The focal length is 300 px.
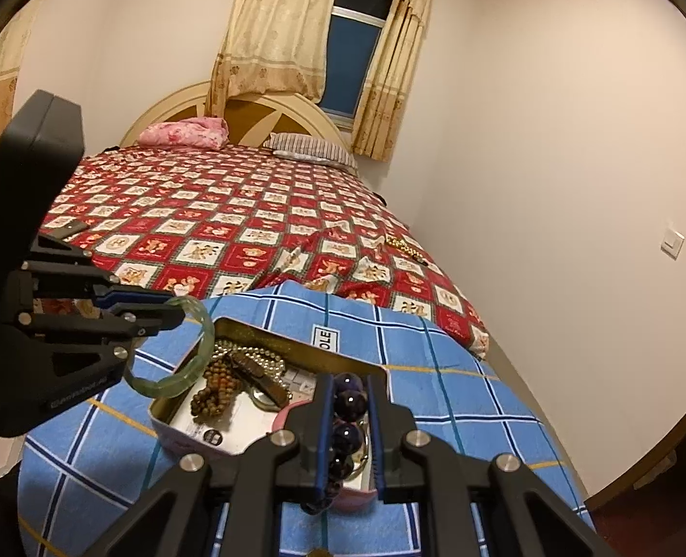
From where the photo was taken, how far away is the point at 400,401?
0.318m

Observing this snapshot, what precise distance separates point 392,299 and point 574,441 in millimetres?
1102

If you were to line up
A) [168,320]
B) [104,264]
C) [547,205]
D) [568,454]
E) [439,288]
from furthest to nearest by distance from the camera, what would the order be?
[547,205] → [568,454] → [439,288] → [104,264] → [168,320]

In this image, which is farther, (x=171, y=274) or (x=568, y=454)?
(x=568, y=454)

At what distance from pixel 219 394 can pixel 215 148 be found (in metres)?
1.779

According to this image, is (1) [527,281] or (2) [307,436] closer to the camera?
(2) [307,436]

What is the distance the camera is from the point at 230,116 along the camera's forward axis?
1.851 m

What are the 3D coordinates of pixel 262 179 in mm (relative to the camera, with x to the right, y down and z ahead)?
(-326, -406, 1130)

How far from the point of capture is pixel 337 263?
570mm

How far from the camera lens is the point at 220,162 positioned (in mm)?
1330

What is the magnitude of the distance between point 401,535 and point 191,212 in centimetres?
74.3

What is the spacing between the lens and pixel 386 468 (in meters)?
0.064

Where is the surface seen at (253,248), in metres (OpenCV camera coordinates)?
(-0.172, -0.060, 0.549)

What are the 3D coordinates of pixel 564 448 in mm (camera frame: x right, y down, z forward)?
(952, 693, 835)

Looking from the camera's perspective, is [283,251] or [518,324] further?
[518,324]

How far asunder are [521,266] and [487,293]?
29.1 centimetres

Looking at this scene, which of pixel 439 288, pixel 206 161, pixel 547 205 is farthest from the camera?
pixel 206 161

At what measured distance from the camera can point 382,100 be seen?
6.359 ft

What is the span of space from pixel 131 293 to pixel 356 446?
147 mm

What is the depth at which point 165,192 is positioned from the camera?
780mm

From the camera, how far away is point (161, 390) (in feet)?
0.422

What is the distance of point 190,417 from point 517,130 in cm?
194.4

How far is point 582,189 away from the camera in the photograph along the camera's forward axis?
969mm
